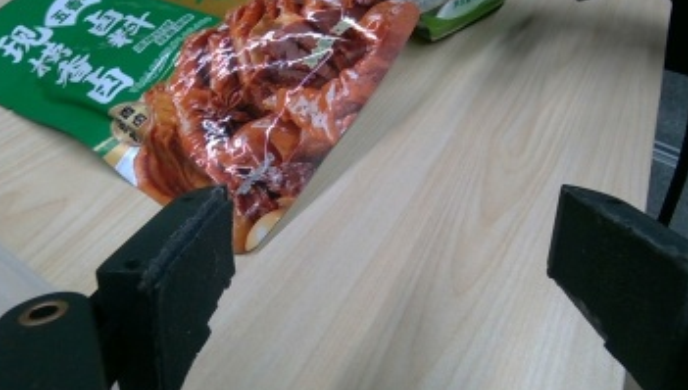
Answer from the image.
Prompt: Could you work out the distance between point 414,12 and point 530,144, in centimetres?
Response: around 9.9 centimetres

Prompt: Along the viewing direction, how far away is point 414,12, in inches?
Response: around 9.2 inches

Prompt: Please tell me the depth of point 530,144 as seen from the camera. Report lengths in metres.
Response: around 0.238 metres

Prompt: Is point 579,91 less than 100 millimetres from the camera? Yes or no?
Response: no

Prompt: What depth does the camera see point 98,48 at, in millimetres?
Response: around 238 millimetres

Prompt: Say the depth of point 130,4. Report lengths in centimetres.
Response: around 25.7 centimetres

